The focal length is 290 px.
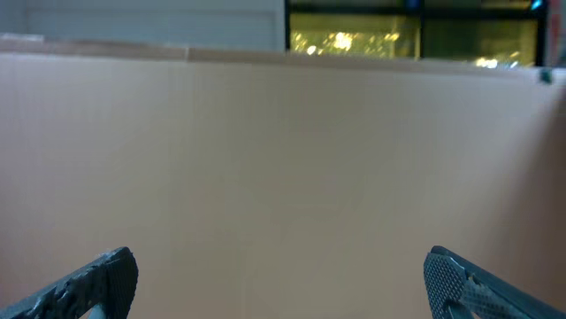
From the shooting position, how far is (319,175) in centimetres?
64.7

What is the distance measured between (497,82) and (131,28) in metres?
1.981

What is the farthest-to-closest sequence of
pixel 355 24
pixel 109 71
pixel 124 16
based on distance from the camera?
pixel 355 24
pixel 124 16
pixel 109 71

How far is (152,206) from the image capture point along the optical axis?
60.2 cm

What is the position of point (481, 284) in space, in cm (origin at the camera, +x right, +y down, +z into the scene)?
(4.8, 3.0, 6.9)

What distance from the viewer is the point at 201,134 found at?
1.949ft

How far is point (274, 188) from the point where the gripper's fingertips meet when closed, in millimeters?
540

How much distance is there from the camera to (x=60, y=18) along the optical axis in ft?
5.765

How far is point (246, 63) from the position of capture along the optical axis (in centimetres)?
59.4

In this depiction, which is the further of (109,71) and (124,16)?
(124,16)

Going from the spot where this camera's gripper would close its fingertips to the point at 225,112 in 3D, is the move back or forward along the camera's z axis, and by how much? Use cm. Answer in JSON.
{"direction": "forward", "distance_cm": 50.1}

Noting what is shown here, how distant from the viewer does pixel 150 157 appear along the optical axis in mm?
586

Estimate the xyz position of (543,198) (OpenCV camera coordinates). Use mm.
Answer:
(705, 105, 770)

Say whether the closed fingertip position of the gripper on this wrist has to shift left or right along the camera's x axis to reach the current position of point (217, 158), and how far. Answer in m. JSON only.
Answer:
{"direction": "left", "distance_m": 0.139}

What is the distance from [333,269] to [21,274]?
0.667 metres

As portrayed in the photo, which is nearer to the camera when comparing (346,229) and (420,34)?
(346,229)

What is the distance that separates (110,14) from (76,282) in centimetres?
222.0

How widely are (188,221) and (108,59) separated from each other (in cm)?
36.4

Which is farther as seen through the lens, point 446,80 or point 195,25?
point 195,25

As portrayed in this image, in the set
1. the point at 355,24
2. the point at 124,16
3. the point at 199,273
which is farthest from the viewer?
the point at 355,24

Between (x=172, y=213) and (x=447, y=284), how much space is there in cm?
60.6

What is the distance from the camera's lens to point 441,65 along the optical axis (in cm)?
67.3

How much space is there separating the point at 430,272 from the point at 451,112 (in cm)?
71.1

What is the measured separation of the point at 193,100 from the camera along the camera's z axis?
0.585 metres

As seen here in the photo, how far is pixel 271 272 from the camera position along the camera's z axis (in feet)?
2.196

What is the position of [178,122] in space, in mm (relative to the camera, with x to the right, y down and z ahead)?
(-215, -76, 585)

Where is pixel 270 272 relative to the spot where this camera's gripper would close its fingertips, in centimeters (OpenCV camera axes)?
(-3.1, 22.8, 57.4)
